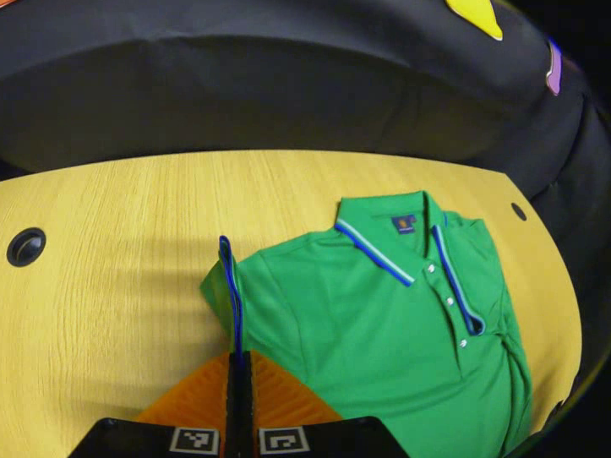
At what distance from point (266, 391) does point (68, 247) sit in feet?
0.751

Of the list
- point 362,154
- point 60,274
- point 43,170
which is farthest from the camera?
point 362,154

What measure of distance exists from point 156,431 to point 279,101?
1.084 ft

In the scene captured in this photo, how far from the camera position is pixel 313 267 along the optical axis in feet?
0.765

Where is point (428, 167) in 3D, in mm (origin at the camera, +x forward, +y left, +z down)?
(427, -219, -120)

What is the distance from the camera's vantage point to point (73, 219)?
19.7cm

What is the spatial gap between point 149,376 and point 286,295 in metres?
0.128

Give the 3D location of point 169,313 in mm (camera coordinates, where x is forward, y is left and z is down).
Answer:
(174, 100, 73)

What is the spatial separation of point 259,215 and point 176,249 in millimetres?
89

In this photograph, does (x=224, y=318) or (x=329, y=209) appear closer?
(x=224, y=318)

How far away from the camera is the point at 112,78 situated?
18.0 centimetres

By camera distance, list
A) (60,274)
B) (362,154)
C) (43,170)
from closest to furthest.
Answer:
(60,274), (43,170), (362,154)

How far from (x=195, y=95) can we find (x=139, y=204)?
14.7 cm

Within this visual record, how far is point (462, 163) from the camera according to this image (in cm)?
49.2

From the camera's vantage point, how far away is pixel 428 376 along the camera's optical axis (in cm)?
18.9

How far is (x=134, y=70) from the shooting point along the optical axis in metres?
0.185

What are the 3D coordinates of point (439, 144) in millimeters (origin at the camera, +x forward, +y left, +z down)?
(420, -247, -170)

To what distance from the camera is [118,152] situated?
0.848 ft

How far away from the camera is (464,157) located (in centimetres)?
47.6

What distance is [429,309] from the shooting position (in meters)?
0.236

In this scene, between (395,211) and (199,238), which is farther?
(395,211)

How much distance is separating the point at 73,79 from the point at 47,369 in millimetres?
313

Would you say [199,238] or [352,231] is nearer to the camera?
[199,238]
